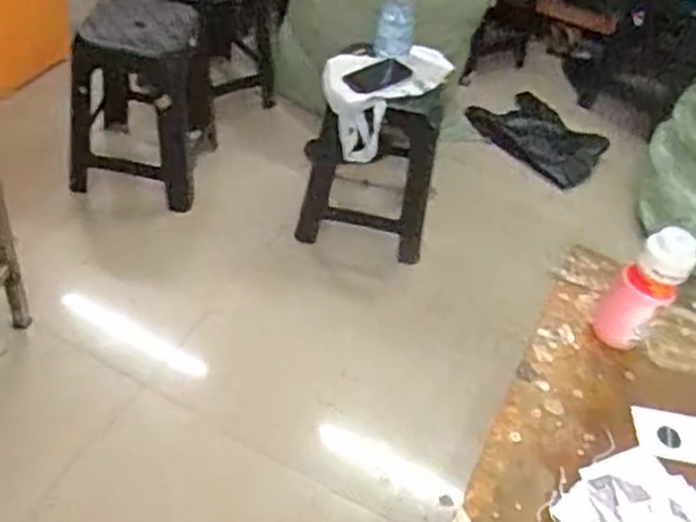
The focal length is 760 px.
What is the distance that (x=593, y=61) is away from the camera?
8.599ft

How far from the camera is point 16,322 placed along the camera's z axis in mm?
1641

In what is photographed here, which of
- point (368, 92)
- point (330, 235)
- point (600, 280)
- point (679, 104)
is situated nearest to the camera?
point (600, 280)

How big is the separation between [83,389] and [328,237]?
29.29 inches

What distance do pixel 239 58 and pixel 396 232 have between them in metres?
0.773

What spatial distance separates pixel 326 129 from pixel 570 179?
746 millimetres

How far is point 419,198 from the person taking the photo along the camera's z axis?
6.794ft

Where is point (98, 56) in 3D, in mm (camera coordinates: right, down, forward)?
(-675, -555, 2010)

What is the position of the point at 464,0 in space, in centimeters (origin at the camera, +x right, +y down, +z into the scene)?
(31.2, -69.9, 205.0)

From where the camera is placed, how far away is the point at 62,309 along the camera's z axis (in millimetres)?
2069

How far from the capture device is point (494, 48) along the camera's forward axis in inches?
109.13

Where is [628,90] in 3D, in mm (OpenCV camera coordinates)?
(909, -555, 2513)

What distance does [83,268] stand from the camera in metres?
2.099

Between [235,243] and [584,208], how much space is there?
99.4cm

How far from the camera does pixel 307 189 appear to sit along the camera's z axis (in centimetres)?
198.3

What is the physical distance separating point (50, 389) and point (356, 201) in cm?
91.2

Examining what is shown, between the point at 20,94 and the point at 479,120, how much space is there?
1460mm

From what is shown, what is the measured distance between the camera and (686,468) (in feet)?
2.710

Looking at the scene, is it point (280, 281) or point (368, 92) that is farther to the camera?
point (280, 281)

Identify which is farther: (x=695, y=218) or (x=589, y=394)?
(x=695, y=218)

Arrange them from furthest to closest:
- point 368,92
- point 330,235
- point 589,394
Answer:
point 330,235, point 368,92, point 589,394

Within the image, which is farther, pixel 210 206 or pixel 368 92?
pixel 210 206

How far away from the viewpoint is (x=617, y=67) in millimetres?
2535
